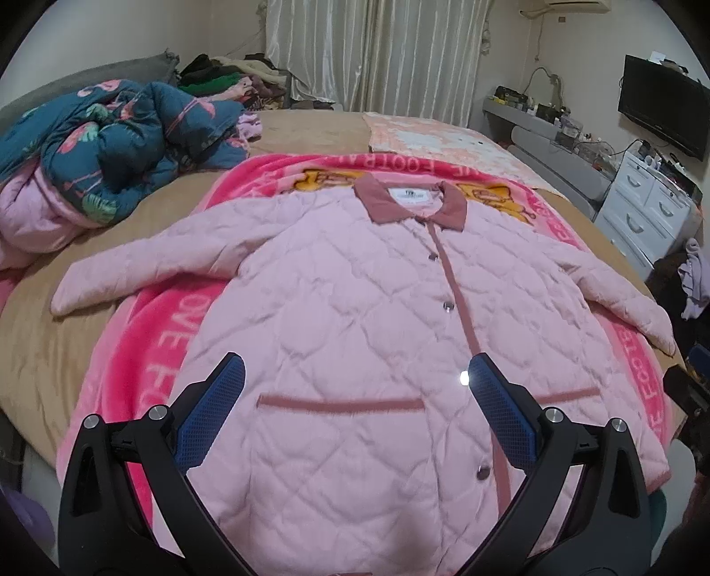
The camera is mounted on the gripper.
Guess how far the point at 268,492 is from the lens. Answer: 15.4cm
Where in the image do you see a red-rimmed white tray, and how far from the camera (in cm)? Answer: red-rimmed white tray not visible
